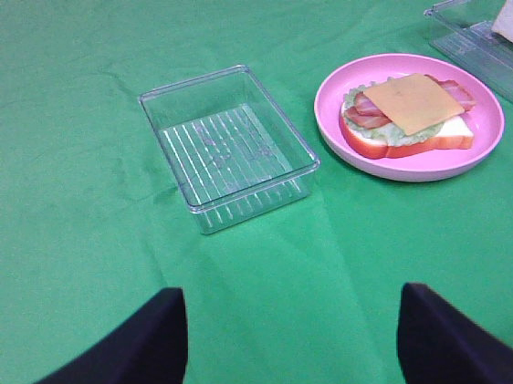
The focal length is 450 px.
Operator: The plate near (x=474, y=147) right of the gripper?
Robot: yes
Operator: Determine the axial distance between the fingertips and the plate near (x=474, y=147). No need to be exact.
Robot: about 38 centimetres
